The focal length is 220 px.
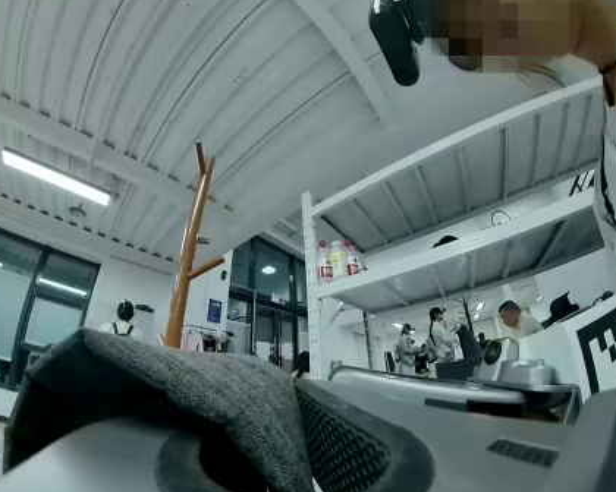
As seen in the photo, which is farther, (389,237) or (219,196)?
(219,196)

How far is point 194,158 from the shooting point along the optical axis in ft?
6.355

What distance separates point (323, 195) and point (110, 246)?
3295mm

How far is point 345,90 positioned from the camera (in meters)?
1.583

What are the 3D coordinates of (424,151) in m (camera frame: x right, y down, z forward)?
(0.498, -0.410, 0.881)

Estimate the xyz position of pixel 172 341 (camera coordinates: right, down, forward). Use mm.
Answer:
(-257, 179, 348)

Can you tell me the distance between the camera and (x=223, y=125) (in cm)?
171.7

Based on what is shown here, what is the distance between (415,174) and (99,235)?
13.326 feet

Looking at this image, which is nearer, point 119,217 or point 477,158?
point 477,158

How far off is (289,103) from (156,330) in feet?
11.566

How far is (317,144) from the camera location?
77.97 inches

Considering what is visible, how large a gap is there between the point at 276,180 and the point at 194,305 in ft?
8.967

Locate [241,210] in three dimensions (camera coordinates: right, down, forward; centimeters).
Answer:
(-81.0, -45.3, 264.1)

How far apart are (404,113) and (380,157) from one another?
48.8 cm

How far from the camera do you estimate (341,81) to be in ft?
4.944

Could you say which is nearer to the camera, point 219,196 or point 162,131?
point 162,131

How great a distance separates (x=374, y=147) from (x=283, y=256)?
4.930 meters

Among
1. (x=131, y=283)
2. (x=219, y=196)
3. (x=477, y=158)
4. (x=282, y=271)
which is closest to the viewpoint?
(x=477, y=158)

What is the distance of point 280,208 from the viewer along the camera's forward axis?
2355 millimetres

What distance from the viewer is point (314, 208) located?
3.703 ft

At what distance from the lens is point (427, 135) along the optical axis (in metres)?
1.880

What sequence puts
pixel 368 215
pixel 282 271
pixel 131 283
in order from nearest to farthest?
pixel 368 215 < pixel 131 283 < pixel 282 271

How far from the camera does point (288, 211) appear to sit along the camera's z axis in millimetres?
2397
